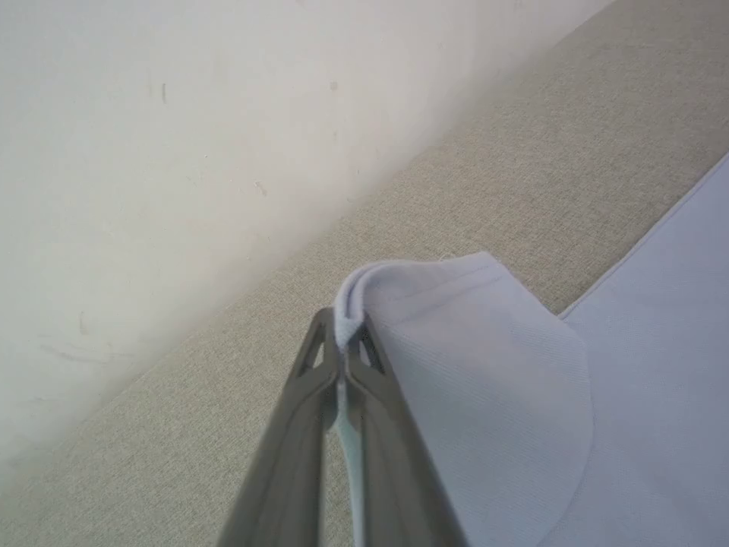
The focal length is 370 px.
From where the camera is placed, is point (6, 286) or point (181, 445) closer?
point (181, 445)

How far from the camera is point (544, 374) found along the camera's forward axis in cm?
19.4

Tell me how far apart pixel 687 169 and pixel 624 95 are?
0.340 feet

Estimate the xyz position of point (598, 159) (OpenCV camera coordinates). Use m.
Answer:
(0.175, -0.085, 0.280)

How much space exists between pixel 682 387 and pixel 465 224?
0.512ft

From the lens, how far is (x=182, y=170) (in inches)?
12.92

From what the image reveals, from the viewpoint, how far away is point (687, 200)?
237 mm

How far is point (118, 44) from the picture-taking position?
0.25 m

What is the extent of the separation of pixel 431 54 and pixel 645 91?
21.0 centimetres

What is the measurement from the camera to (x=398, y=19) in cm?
36.0

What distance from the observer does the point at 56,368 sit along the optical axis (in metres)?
0.34

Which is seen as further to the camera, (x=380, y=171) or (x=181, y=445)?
(x=380, y=171)

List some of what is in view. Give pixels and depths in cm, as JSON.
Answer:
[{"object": "white wall", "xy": [61, 152], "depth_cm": 26.5}]

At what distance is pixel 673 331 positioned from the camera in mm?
197

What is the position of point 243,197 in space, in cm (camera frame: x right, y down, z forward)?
(-12.7, -7.8, 38.4)

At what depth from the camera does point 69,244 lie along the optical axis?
309mm

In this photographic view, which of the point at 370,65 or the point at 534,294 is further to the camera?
the point at 370,65

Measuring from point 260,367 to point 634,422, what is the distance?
21.6cm
